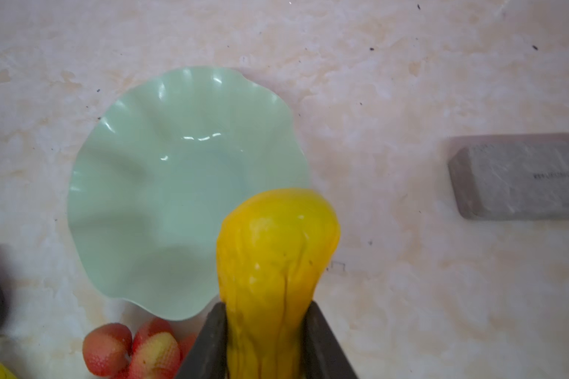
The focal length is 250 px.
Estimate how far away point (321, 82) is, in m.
0.323
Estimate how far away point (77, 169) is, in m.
0.244
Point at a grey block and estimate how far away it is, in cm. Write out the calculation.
Pixel: (531, 193)
Opposite edges: (534, 142), (535, 219)
Size in the image = sqrt((535 - 534)^2 + (219 - 142)^2) = 77 px
Actual size ≈ 6.8 cm
Distance from the camera = focal length * actual size / size in the image = 250 * 6.8 / 77 = 22.1 cm
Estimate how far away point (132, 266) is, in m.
0.233
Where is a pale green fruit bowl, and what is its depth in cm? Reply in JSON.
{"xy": [192, 143], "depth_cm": 30.1}
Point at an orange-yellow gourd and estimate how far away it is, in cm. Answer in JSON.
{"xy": [269, 291], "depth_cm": 8.4}
